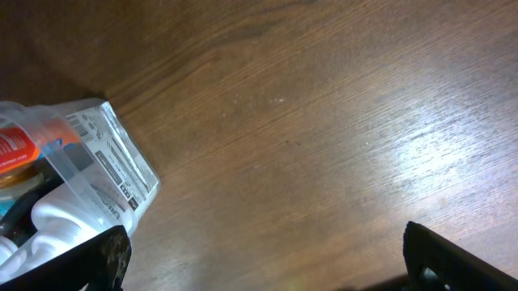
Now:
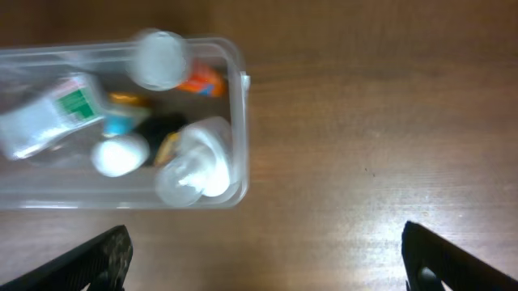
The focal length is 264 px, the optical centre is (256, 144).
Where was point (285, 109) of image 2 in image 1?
[170, 115]
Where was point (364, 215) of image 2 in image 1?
[309, 187]
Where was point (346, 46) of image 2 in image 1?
[195, 16]
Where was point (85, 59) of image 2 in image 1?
out of view
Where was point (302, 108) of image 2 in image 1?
[187, 107]
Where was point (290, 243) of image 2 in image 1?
[249, 242]
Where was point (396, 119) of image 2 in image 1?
[292, 73]
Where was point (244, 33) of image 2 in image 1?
[84, 54]
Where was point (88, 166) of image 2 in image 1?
hidden
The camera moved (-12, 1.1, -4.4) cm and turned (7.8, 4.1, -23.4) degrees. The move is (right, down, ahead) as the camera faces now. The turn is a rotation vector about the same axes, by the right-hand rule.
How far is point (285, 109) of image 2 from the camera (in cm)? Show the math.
Same point in image 1: (170, 115)
Lens distortion: small
Without the rotation = (170, 115) rotated by (-7.8, -4.1, 23.4) degrees = (162, 114)
Shift in x = 162 − 285 = -123 px
Pixels from centre = 162 − 256 = -94 px
Depth = (focal length × move right − pixels from centre × move ahead) / shift = (264 × (-12) − (-94) × (-4.4)) / (-123) = (-3168 − 413.6) / (-123) = -3581.6 / (-123) = 29.1 cm
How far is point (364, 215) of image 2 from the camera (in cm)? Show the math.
Same point in image 1: (309, 187)
Lens distortion: small
Without the rotation = (309, 187) rotated by (-7.8, -4.1, 23.4) degrees = (262, 238)
Shift in x = 262 − 364 = -102 px
Pixels from centre = 262 − 256 = 6 px
Depth = (focal length × move right − pixels from centre × move ahead) / shift = (264 × (-12) − 6 × (-4.4)) / (-102) = (-3168 − (-26.4)) / (-102) = -3141.6 / (-102) = 30.8 cm
